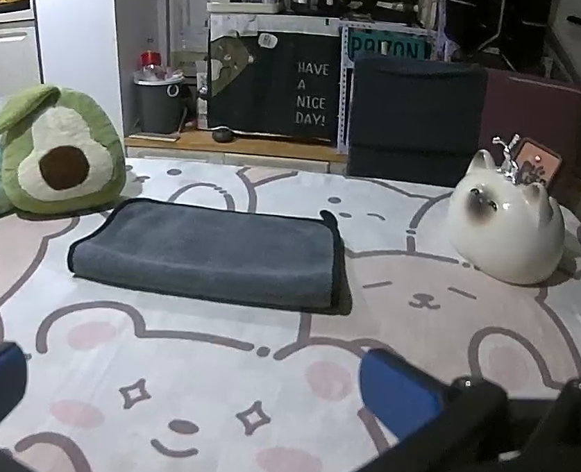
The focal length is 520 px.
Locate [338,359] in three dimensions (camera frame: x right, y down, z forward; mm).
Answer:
(46, 112, 463)

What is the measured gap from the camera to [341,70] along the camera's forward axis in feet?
7.149

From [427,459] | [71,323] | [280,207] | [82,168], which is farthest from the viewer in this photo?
[280,207]

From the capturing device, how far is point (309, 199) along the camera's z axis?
0.747m

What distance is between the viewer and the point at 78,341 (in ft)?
1.483

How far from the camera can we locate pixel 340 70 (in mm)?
2202

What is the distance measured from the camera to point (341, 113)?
2253 millimetres

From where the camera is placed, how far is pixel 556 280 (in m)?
0.599

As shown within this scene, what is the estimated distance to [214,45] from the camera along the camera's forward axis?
2237mm

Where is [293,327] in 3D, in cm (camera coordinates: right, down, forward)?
(0.5, 8.9, 50.0)

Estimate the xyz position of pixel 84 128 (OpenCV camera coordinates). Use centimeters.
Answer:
(-28.0, -15.0, 65.9)

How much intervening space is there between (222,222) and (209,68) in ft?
5.996

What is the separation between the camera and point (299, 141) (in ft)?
7.851

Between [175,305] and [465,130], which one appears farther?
[465,130]

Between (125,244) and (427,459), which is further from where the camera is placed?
(125,244)

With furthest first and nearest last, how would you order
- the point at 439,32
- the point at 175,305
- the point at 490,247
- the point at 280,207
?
1. the point at 439,32
2. the point at 280,207
3. the point at 490,247
4. the point at 175,305

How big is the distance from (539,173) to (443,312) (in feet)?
0.711

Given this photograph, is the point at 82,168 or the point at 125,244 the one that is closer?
the point at 125,244

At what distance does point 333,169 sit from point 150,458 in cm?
205.8

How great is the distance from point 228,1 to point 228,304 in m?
1.974

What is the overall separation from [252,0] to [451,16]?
880 millimetres

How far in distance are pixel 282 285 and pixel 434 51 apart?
6.151ft

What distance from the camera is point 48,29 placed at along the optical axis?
213.0cm
